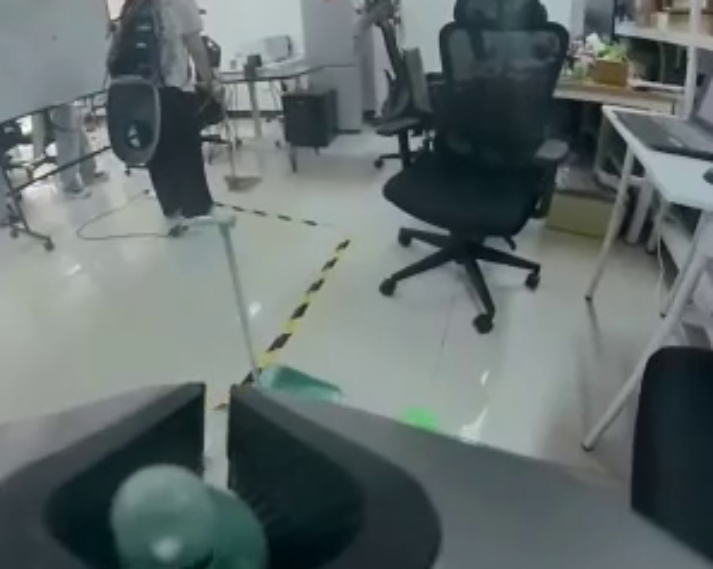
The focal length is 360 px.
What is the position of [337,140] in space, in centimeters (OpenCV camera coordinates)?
(-13.4, -139.8, 343.8)

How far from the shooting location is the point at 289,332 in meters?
1.397

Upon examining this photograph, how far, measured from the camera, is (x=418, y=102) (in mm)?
2197

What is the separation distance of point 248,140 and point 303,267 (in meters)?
2.484

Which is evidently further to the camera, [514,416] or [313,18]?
[313,18]

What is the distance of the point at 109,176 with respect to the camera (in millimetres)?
2755

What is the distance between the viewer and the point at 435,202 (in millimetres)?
1270

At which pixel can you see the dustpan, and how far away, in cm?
(298, 380), 116.7 cm

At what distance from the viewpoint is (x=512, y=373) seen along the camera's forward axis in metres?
1.298

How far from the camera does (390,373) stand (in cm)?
128.0

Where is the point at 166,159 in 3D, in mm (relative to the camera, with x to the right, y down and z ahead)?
(-1078, -725, 1821)

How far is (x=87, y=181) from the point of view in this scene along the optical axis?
8.562ft

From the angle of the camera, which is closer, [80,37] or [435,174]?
[435,174]

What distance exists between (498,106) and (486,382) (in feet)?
3.387

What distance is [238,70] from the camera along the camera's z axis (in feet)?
9.072

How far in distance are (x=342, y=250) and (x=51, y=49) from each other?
233.9 cm

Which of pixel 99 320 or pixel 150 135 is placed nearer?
pixel 99 320

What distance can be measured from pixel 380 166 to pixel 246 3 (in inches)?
110.59
